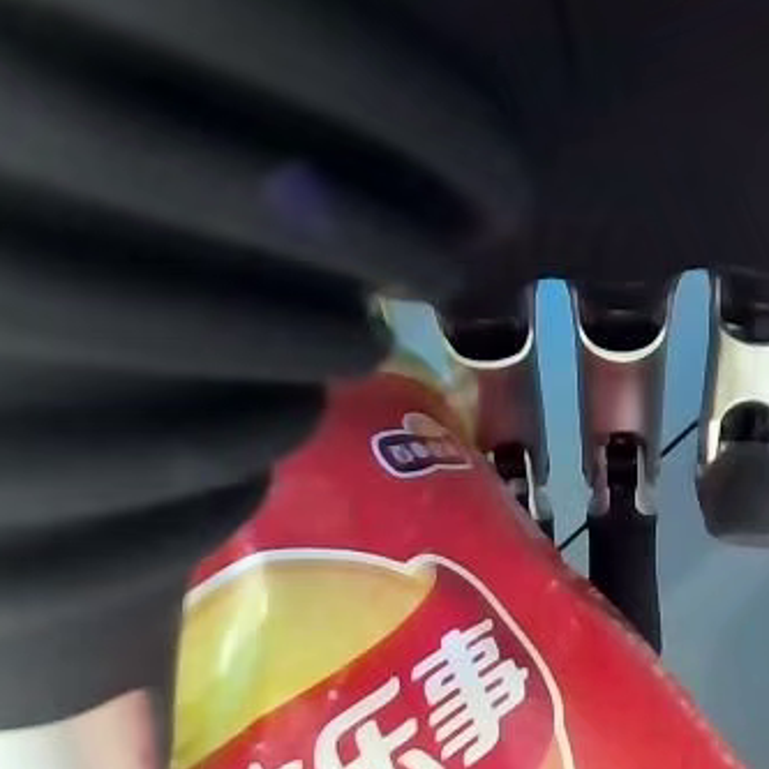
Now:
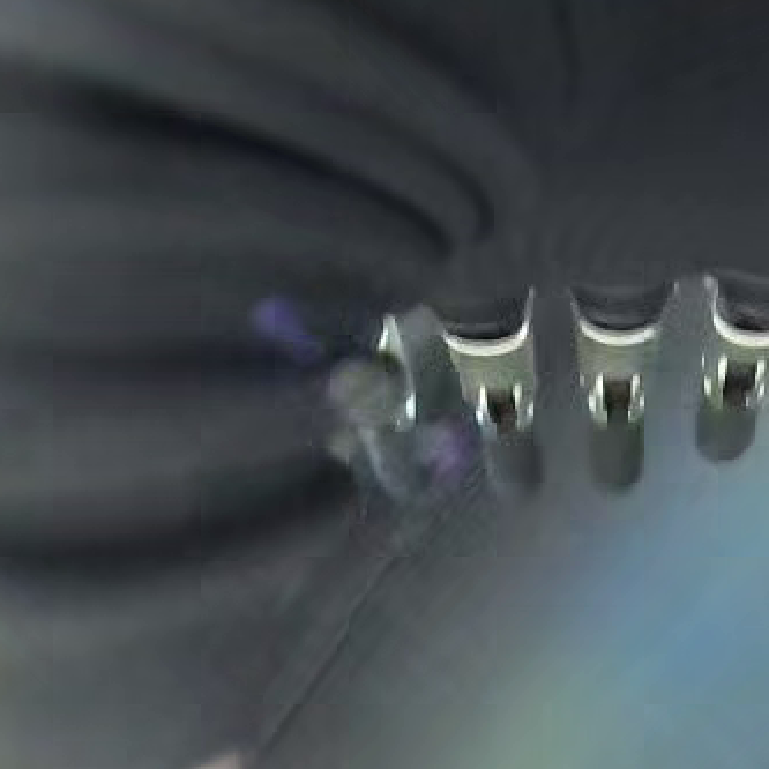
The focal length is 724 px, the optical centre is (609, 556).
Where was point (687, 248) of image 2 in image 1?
on the gripper
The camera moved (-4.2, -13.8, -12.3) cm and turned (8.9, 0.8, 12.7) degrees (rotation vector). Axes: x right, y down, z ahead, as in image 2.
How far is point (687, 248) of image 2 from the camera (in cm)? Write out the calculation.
In image 1: it moves with the camera, so can't triangulate
Estimated depth ≈ 7.0 cm
